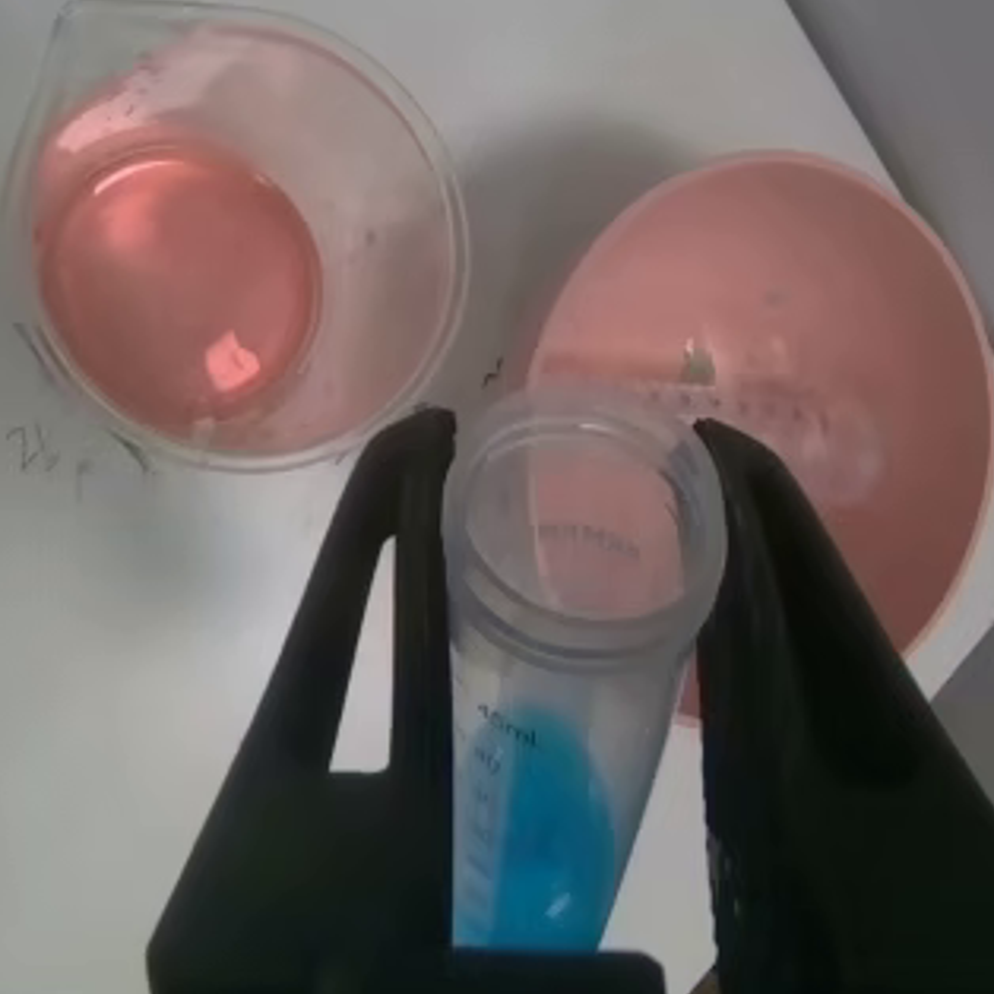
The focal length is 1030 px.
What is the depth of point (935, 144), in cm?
33.4
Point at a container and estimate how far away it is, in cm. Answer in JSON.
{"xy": [229, 197], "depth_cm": 27.0}
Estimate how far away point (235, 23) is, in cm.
27.0
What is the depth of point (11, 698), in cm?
26.8
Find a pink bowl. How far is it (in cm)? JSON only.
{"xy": [764, 299], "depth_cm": 31.2}
